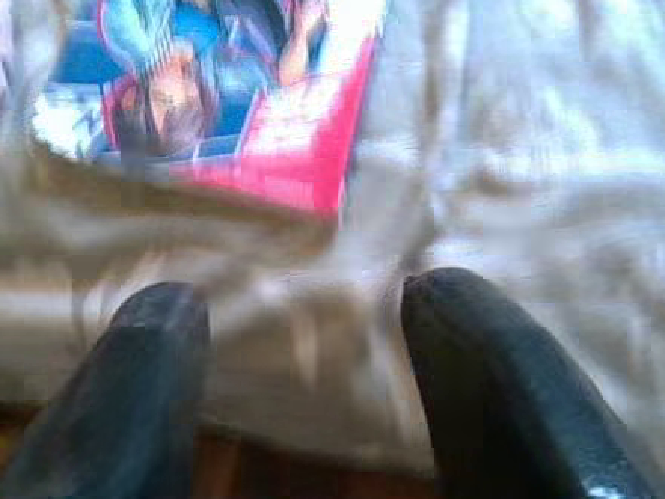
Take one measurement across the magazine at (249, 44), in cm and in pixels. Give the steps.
Actual size ≈ 14.9 cm
Opposite edges: (81, 11), (368, 68)
Size in pixels = √((368 − 81)² + (68 − 11)²) = 293 px
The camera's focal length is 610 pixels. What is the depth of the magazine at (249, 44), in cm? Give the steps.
Depth = focal length × actual size ÷ size in pixels = 610 × 14.9 ÷ 293 = 31.0 cm
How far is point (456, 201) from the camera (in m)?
0.299
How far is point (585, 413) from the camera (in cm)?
6.0
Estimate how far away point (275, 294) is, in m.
0.293
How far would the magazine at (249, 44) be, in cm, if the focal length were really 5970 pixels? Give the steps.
Depth = focal length × actual size ÷ size in pixels = 5970 × 14.9 ÷ 293 = 303.6 cm
